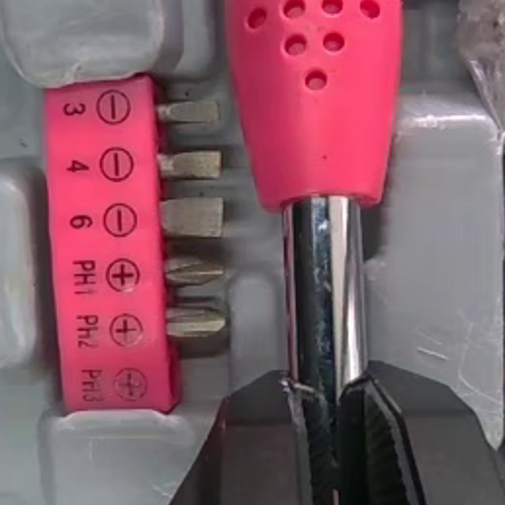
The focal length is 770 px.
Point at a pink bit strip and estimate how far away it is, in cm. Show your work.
Position in the image: (108, 245)
Opposite edges: (95, 82), (122, 410)
Apparent size = √((122 − 95)² + (410 − 82)²) = 329 px
True size ≈ 4.7 cm
Distance = focal length × true size ÷ apparent size = 770 × 4.7 ÷ 329 = 11.0 cm
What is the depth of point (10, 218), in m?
0.112
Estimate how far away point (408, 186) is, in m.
0.108
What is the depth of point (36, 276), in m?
0.113
